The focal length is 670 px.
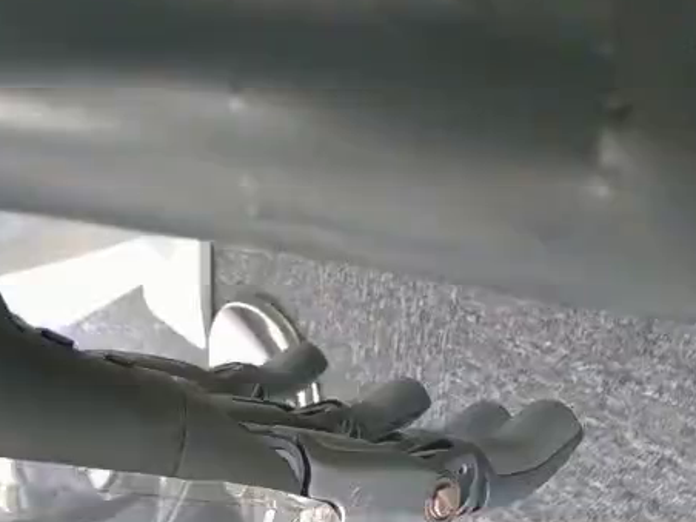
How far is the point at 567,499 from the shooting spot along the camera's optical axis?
0.748 metres

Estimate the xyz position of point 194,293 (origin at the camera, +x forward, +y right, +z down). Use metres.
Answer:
(1.382, -0.307, 0.065)

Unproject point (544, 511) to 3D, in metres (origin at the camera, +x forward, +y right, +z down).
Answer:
(0.778, 0.233, 0.297)

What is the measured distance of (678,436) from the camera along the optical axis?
627 millimetres

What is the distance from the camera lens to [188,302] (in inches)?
55.56

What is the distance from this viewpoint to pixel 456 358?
842mm

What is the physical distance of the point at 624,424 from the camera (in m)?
0.672

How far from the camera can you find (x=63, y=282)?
1.234m

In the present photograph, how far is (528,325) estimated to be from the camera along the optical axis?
744mm

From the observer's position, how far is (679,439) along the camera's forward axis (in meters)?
0.626

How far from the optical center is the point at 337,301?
1018 millimetres

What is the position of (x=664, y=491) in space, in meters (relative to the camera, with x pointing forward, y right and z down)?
(0.649, 0.318, 0.232)
